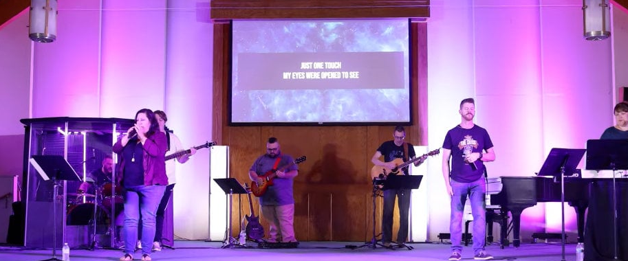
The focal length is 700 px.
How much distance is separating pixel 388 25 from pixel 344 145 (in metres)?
2.03

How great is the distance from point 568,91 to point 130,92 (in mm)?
6893

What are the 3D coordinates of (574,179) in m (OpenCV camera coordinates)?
(3.22, 0.61, 8.63)

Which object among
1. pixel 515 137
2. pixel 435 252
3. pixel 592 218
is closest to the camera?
pixel 592 218

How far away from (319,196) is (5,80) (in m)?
5.33

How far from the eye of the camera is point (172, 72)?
11.3 metres

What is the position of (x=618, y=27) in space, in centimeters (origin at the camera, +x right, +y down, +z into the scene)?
(476, -161, 1092)

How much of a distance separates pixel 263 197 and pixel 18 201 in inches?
141

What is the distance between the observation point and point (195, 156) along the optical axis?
11119mm

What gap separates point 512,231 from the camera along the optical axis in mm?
10419

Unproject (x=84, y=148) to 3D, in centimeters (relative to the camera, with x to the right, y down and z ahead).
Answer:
(-313, 25, 961)

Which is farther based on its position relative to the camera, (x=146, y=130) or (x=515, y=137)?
(x=515, y=137)

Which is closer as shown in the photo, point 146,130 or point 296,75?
point 146,130

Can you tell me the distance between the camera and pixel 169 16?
11.4m

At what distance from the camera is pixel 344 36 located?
11.2 m

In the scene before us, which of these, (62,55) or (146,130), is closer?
(146,130)

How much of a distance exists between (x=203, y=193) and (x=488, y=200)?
175 inches

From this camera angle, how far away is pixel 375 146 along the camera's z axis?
10979 millimetres

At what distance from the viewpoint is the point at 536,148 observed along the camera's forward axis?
10.9 metres

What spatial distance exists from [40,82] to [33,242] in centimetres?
322

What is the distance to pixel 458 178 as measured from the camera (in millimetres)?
7385

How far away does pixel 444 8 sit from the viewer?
11.2 m

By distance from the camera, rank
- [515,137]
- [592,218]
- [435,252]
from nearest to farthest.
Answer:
[592,218], [435,252], [515,137]
